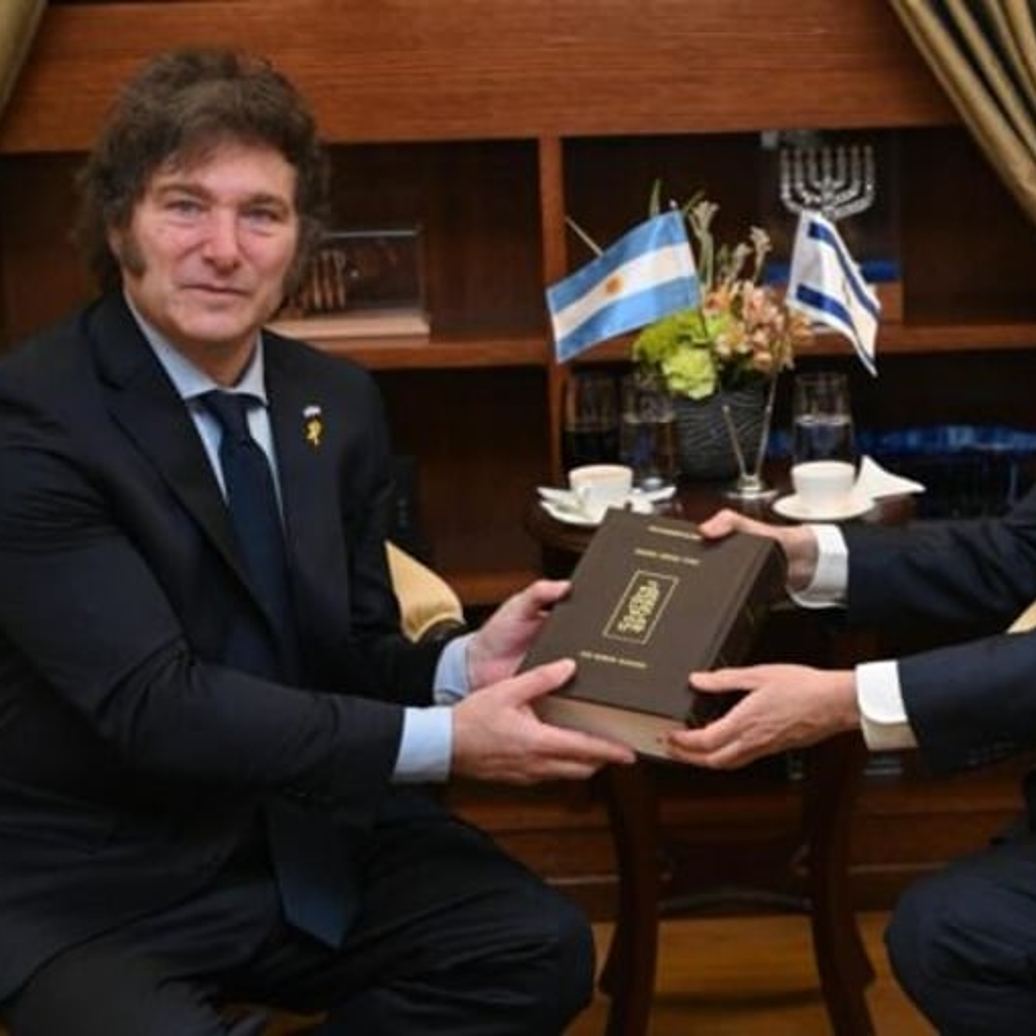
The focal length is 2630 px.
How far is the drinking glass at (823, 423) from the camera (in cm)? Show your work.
Opposite edges: (823, 371), (823, 460)
Actual span: about 12.3 cm
Span in pixels = 460 - 371 = 89 px
Distance from the camera = focal length * actual span / span in pixels = 2630 * 12.3 / 89 = 363.5 cm
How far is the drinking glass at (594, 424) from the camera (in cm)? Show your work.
Opposite edges: (591, 368), (591, 464)
Actual span: about 13.5 cm
Span in pixels = 464 - 368 = 96 px
Distance from the camera = focal length * actual span / span in pixels = 2630 * 13.5 / 96 = 369.8 cm
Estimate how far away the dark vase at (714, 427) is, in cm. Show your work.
Opposite edges: (719, 391), (719, 484)
Actual span: about 12.8 cm
Span in pixels = 484 - 391 = 93 px
Distance from the camera = focal length * actual span / span in pixels = 2630 * 12.8 / 93 = 362.0 cm
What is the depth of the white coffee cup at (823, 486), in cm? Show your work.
Opposite edges: (792, 484), (855, 484)
Actual span: about 8.4 cm
Span in pixels = 855 - 792 = 63 px
Distance from the camera = focal length * actual span / span in pixels = 2630 * 8.4 / 63 = 350.7 cm
